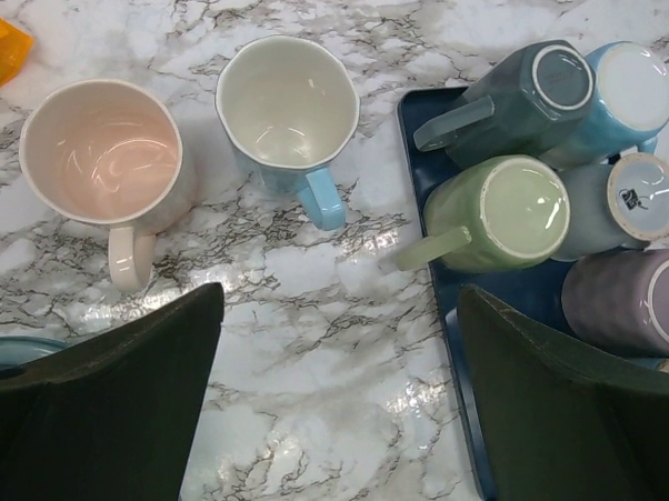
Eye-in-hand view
> How far laterally do the gripper fingers have to travel to be aligned with the light blue mug at (635, 100)?
A. left 22.1 cm
B. right 22.1 cm
B. right 22.1 cm
> sideways move needed to align with the tray at (530, 290)?
A. left 16.4 cm
B. right 16.4 cm
B. right 16.4 cm
> I need the approach-axis distance from the fingertips to the tray at (530, 290).
A. 9.2 cm
B. 6.2 cm
C. 13.6 cm
C. 13.6 cm
> How far ahead of the fingertips is the light blue mug at (635, 100), measured along the gripper's pointing direction?
A. 4.6 cm
B. 21.5 cm
C. 2.1 cm
D. 9.9 cm
B. 21.5 cm
